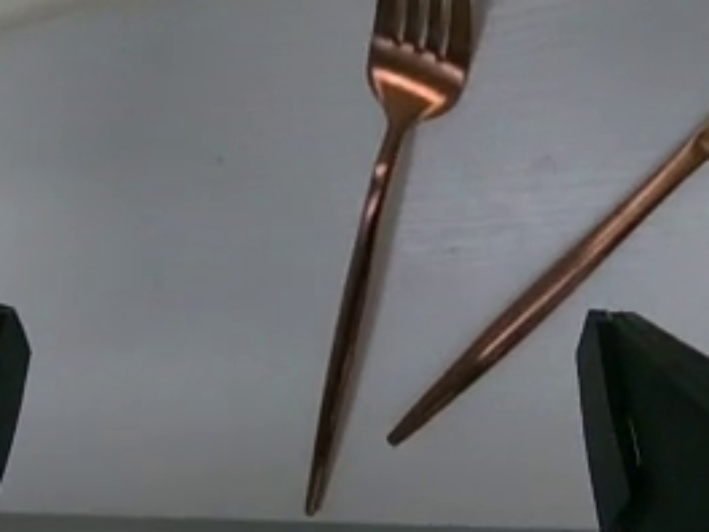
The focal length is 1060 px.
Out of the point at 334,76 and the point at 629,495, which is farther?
the point at 334,76

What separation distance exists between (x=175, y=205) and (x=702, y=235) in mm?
157

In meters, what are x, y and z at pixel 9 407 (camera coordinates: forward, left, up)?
(0.154, 0.050, -0.020)

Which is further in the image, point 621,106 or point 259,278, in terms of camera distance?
point 259,278

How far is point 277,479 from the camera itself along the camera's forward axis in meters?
0.370

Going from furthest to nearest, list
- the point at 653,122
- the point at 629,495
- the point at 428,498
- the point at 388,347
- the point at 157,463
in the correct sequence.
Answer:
the point at 157,463 > the point at 428,498 > the point at 388,347 > the point at 653,122 > the point at 629,495

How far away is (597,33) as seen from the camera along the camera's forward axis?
24.6 centimetres

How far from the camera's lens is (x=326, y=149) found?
0.967 ft

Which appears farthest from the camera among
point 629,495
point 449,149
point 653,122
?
point 449,149

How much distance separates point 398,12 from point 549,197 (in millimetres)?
61

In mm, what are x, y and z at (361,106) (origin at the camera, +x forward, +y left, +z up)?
(283, -2, 43)

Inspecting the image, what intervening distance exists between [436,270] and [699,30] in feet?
0.326

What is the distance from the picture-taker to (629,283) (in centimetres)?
27.6

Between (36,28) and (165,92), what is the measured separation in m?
0.048

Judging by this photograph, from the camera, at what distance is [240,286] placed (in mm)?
334

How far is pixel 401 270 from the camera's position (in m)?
0.304

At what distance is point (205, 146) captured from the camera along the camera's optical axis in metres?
0.312

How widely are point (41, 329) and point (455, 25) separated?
0.675 feet

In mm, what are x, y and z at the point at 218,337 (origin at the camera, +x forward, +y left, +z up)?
(349, 45, -23)

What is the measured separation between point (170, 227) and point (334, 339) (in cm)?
6.3

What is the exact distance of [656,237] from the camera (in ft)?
0.874

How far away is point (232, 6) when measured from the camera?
28.5cm

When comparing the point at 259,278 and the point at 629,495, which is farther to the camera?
the point at 259,278
